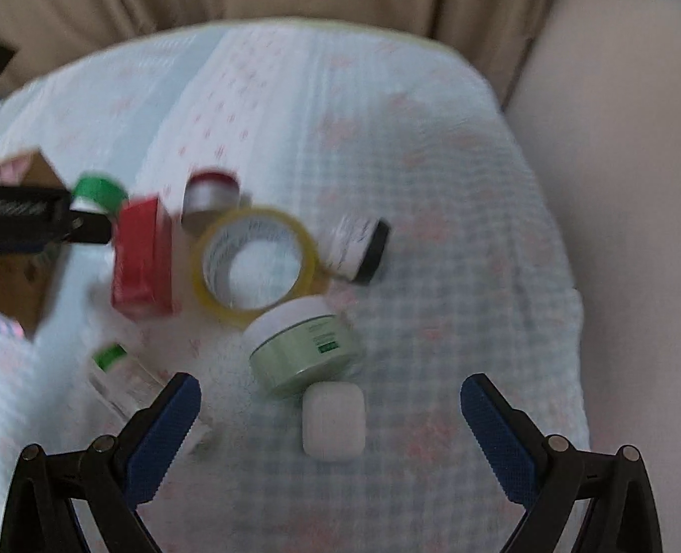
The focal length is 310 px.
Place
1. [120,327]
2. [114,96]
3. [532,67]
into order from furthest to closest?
[532,67] > [114,96] > [120,327]

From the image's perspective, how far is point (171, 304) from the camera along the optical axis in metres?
0.22

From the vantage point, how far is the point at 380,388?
0.671 feet

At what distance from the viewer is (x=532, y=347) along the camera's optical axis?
9.15 inches

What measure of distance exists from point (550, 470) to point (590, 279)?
1.522 ft

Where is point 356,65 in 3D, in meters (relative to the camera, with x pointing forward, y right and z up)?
(0.403, 0.029, 0.334)

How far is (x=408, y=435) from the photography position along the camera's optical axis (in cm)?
19.0

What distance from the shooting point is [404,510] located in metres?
0.16

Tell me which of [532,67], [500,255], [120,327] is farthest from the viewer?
[532,67]

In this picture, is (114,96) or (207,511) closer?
(207,511)

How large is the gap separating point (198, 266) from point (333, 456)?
166 millimetres

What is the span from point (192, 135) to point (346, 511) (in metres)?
0.40

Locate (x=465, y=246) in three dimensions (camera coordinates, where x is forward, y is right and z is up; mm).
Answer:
(271, 118, 29)

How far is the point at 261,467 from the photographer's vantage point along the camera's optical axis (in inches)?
6.79

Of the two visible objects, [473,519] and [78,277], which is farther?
[78,277]

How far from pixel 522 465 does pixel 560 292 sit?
0.903 feet

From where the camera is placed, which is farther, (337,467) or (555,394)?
(555,394)

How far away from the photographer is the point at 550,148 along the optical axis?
0.46 meters

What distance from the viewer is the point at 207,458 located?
17.1 cm

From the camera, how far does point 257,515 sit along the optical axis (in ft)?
0.51

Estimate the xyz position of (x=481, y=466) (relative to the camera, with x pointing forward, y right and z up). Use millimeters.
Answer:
(180, 108, -141)

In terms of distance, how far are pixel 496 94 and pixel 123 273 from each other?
2.570 feet

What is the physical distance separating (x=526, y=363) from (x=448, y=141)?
0.27m
